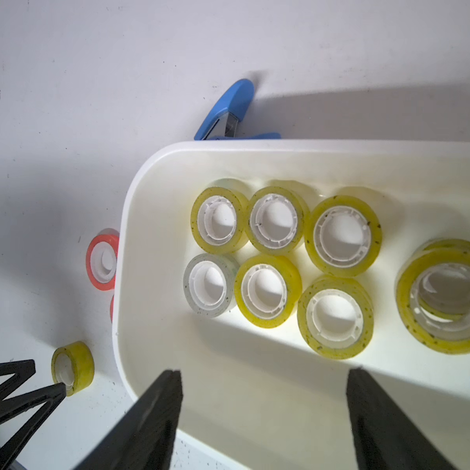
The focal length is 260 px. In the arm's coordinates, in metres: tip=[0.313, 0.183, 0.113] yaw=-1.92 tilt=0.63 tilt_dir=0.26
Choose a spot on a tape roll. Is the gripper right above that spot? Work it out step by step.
Tape roll: at (267, 281)
Spot straight below the gripper: (313, 318)
Error right in the picture ~ -0.039 m
Error up in the picture ~ 0.020 m
Picture right, in the arm's axes = (cos(yaw), sin(yaw)) = (cos(-1.92), sin(-1.92)) = (-0.342, -0.940)
Picture up, in the arm's axes = (-sin(yaw), cos(yaw)) = (0.940, -0.342)
Move = error right * picture right + error up * picture up = -0.039 * (-0.342, -0.940) + 0.020 * (0.940, -0.342) = (0.032, 0.030) m
Target = tip + move = (0.313, 0.183) + (0.032, 0.030) = (0.345, 0.213) m
Length of the move = sqrt(0.032**2 + 0.030**2) = 0.044 m
Lined up (within 0.02 m)? 0.044 >= 0.02, so no
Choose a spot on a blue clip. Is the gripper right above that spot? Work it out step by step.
Blue clip: at (217, 128)
Spot straight below the gripper: (313, 318)
Error right in the picture ~ -0.073 m
Error up in the picture ~ 0.131 m
Picture right, in the arm's axes = (cos(yaw), sin(yaw)) = (cos(-1.92), sin(-1.92)) = (-0.342, -0.940)
Picture up, in the arm's axes = (-sin(yaw), cos(yaw)) = (0.940, -0.342)
Move = error right * picture right + error up * picture up = -0.073 * (-0.342, -0.940) + 0.131 * (0.940, -0.342) = (0.148, 0.024) m
Target = tip + move = (0.313, 0.183) + (0.148, 0.024) = (0.461, 0.207) m
Length of the move = sqrt(0.148**2 + 0.024**2) = 0.150 m
Lined up (within 0.02 m)? 0.150 >= 0.02, so no
